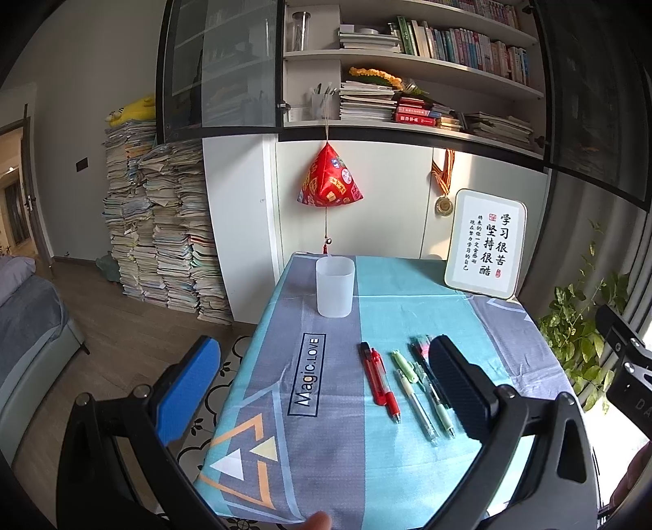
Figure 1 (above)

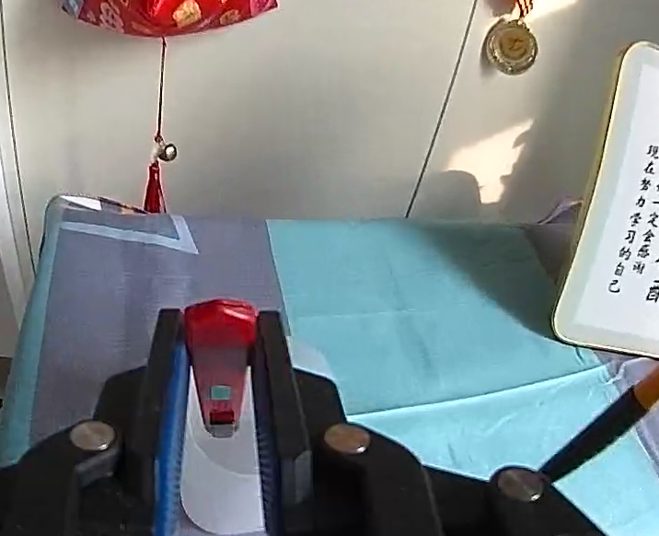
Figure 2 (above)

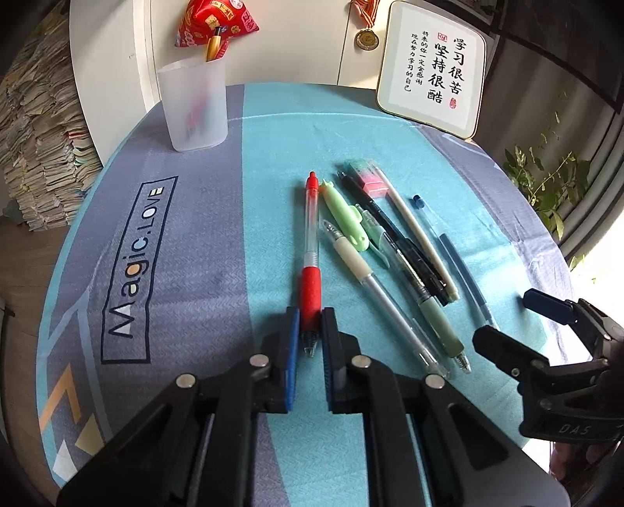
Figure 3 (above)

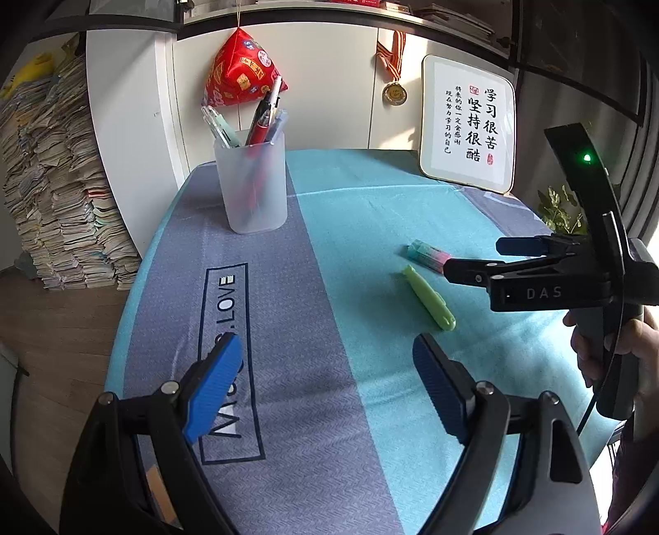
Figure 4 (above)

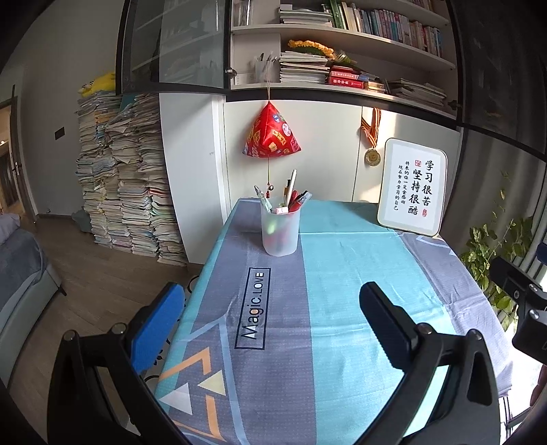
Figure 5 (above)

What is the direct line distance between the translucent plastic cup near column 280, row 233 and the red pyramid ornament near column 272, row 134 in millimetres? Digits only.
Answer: 366
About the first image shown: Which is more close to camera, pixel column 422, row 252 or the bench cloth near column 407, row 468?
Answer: bench cloth near column 407, row 468
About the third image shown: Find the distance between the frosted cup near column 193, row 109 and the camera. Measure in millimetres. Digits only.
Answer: 177
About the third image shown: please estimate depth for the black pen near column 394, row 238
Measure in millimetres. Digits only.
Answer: 162
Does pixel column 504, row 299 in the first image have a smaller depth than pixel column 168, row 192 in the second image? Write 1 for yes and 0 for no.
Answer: 1
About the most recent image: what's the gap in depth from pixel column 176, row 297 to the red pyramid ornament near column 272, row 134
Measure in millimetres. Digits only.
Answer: 509
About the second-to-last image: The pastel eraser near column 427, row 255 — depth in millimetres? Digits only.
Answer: 222
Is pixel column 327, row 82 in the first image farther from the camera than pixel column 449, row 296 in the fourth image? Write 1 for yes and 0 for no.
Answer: 1
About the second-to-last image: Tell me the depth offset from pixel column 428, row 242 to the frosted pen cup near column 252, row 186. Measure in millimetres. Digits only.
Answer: -38
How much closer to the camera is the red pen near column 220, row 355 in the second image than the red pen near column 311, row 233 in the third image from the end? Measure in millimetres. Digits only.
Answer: 38
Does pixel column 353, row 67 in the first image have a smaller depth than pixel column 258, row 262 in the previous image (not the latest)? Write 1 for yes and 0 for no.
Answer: 0
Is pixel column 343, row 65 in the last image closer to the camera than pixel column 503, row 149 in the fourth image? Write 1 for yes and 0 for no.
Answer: 0
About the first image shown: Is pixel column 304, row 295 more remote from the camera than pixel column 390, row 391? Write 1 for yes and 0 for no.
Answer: 1
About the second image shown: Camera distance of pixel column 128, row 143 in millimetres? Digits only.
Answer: 618
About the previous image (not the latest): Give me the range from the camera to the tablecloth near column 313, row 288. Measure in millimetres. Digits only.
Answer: 202
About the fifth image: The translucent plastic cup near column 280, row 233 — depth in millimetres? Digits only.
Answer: 385
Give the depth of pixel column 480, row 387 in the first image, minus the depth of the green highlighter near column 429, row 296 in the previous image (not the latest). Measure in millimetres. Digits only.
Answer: -122
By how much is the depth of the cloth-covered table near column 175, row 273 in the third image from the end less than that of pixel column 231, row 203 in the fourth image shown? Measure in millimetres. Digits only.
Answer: 93
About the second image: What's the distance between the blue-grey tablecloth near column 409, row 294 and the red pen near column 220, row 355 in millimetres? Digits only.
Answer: 329
